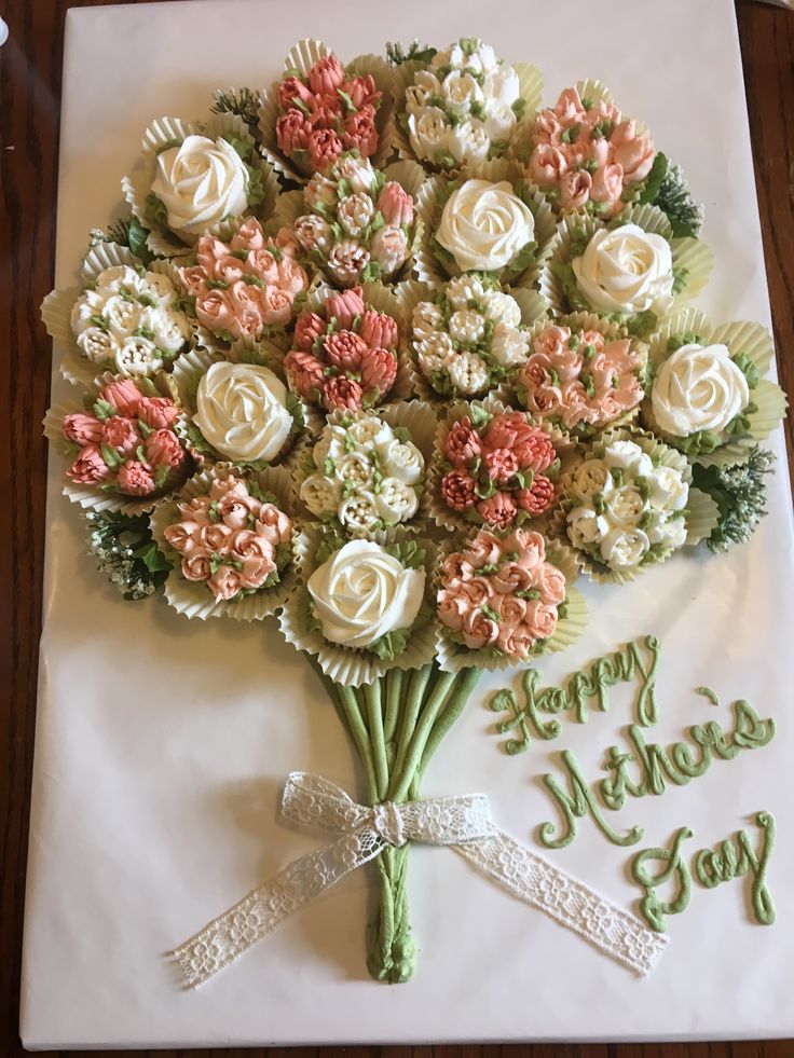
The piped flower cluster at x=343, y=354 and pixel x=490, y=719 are 209 millimeters apart.
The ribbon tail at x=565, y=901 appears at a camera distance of 723 millimeters.
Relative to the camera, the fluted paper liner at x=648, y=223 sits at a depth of 772 millimeters.
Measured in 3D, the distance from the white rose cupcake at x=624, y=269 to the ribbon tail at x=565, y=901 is 331 millimeters.
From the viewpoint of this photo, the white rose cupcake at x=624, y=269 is 740 millimeters away.
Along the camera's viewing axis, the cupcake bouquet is 754 millimeters out.
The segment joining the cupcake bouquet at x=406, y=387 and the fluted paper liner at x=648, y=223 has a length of 164 millimeters.
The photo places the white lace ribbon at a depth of 717 millimeters.
